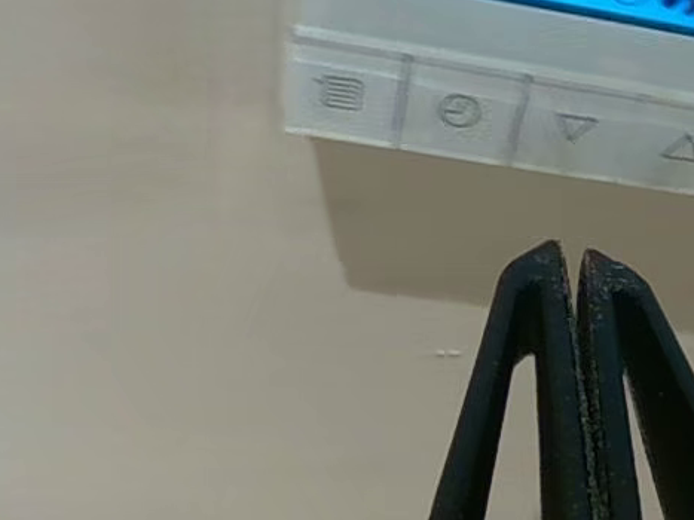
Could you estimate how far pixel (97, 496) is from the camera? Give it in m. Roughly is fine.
0.23 meters, roughly.
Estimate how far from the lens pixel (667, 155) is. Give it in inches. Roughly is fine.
I'd estimate 5 inches.
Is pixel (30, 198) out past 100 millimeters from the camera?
Yes.
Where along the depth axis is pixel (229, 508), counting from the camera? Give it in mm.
232 millimeters from the camera.
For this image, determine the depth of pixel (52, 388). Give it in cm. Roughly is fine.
That's 21 centimeters.
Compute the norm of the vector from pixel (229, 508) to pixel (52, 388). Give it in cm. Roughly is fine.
It's about 5 centimeters.
